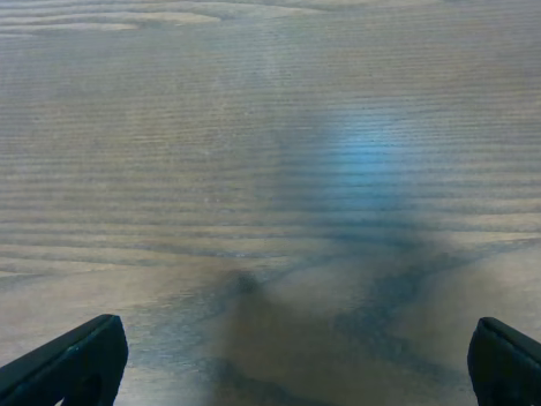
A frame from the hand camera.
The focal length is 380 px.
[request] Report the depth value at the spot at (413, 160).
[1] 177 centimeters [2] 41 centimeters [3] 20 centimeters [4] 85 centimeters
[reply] [3] 20 centimeters
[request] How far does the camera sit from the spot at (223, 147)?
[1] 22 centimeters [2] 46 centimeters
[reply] [1] 22 centimeters
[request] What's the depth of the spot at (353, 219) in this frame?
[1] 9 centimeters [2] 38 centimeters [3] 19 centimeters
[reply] [3] 19 centimeters
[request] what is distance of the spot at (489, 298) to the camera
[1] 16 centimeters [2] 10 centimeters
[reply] [1] 16 centimeters
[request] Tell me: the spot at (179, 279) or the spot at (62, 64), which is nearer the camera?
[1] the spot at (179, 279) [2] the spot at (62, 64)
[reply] [1] the spot at (179, 279)
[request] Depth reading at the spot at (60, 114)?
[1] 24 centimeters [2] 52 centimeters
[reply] [1] 24 centimeters
